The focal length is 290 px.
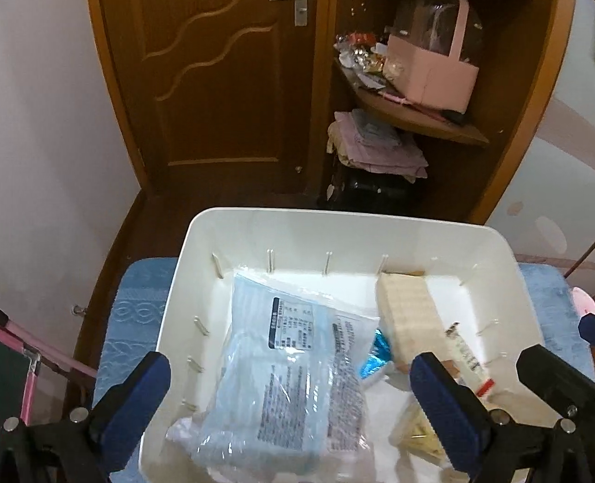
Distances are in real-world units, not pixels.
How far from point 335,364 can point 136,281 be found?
0.240 m

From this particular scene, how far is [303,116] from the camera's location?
1092mm

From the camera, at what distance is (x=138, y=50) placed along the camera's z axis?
0.798 metres

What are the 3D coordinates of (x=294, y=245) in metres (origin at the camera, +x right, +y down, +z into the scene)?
(-0.003, 0.004, 0.275)

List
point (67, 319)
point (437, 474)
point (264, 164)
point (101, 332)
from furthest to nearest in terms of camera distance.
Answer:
1. point (264, 164)
2. point (101, 332)
3. point (67, 319)
4. point (437, 474)

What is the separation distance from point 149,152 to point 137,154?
0.211 ft

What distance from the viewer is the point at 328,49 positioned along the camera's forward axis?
2.794 feet

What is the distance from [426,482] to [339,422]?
0.129m

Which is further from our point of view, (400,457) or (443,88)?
(443,88)

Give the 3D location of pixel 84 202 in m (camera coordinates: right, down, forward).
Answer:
(-0.799, -0.175, 0.857)

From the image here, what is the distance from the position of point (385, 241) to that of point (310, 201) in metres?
1.124

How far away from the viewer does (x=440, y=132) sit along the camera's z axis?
0.522 metres

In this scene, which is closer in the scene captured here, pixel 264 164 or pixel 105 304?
pixel 105 304

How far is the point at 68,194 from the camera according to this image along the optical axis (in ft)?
2.475

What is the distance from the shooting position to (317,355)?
17.6 centimetres

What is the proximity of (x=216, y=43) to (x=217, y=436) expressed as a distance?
3.710 ft

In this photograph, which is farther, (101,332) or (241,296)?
(101,332)

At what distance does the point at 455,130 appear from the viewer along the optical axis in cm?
52.6

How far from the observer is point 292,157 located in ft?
4.093

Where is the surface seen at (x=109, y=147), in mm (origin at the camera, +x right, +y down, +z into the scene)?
(-790, -428, 977)

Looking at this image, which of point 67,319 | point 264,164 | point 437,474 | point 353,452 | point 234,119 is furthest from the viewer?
point 264,164

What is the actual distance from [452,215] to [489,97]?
13.44 inches

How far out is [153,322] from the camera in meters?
0.257
